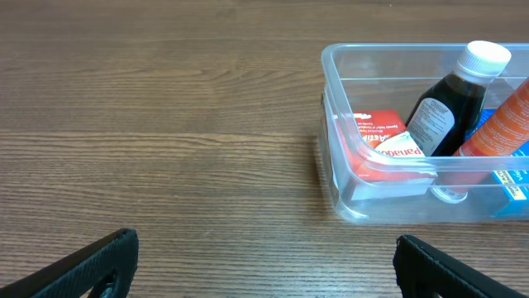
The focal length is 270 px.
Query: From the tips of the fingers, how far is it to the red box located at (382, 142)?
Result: 192 mm
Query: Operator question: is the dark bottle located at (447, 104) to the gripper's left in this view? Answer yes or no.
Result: No
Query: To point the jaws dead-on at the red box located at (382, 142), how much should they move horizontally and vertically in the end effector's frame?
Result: Right 108 mm; down 31 mm
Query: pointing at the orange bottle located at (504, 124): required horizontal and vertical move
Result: Right 168 mm; up 6 mm
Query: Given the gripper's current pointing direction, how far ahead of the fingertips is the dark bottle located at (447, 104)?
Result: 149 mm
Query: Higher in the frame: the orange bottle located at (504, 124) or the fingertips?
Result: The orange bottle located at (504, 124)
